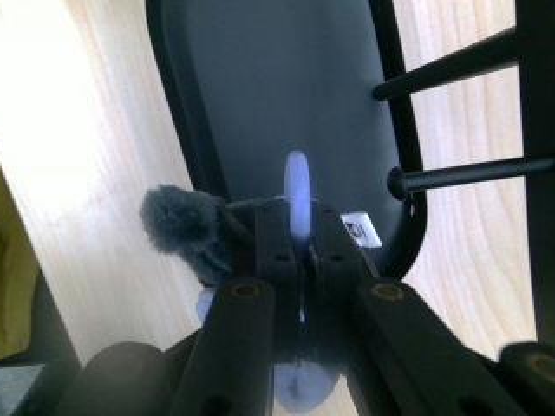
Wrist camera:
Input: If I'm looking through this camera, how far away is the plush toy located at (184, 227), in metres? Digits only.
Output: 0.106
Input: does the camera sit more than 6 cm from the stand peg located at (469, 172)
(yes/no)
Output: Yes.
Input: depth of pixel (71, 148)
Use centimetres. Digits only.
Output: 28.3
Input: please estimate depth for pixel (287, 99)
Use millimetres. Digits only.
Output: 273
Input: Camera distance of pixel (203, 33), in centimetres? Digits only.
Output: 26.4
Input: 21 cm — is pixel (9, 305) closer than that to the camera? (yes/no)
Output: No.
